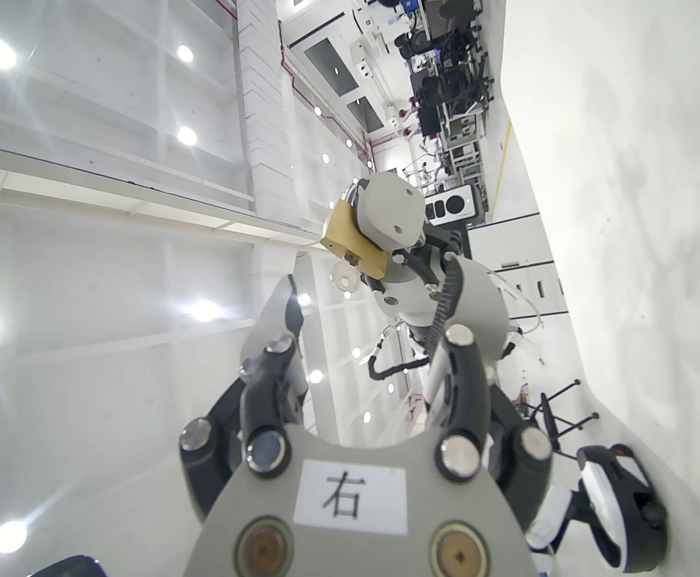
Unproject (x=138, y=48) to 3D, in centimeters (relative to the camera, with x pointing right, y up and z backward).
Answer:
(-279.9, 287.0, -304.7)

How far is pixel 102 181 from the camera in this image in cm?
201.8

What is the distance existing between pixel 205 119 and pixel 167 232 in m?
2.064

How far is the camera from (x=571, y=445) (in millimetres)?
2337

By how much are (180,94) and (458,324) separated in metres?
5.014

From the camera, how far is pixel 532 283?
196.7 cm

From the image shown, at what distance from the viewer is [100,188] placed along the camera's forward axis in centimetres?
201.2

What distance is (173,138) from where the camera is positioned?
3.357m

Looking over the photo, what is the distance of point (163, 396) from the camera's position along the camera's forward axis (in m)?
2.697

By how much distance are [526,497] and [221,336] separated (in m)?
3.972

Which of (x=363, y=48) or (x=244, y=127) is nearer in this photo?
(x=244, y=127)

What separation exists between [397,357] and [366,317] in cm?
155.5

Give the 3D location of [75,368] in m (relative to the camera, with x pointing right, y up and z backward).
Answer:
(-2.475, -0.878, -2.081)

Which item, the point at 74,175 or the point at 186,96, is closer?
the point at 74,175

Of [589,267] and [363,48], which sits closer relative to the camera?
[589,267]

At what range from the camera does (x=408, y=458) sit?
6.4 centimetres

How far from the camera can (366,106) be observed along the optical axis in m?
6.869

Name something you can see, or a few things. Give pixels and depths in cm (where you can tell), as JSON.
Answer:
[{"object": "pale key", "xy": [345, 281]}, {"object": "small brass padlock", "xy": [351, 240], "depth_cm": 21.2}]
